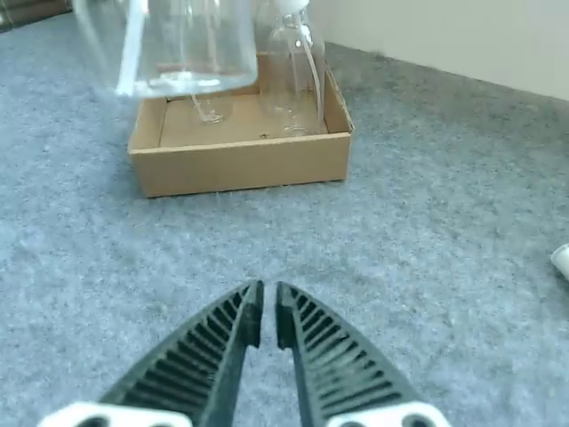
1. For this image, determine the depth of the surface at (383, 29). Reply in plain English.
17.8 inches, roughly.
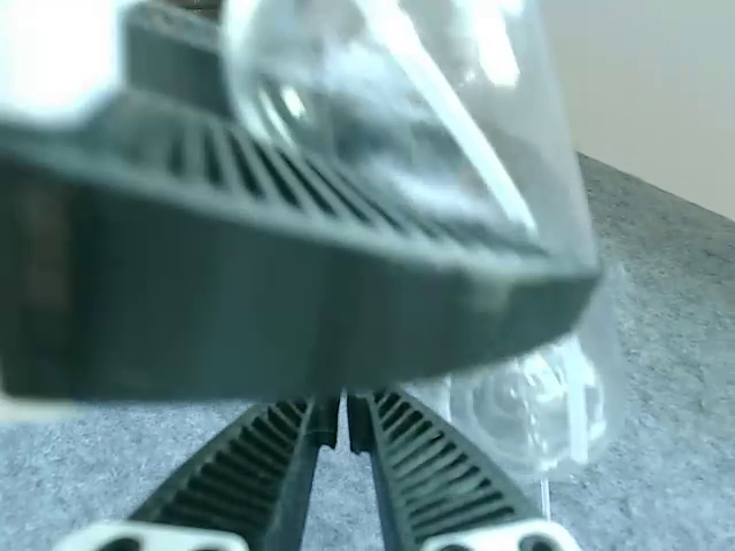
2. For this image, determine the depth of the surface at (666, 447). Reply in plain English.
9.5 inches, roughly.
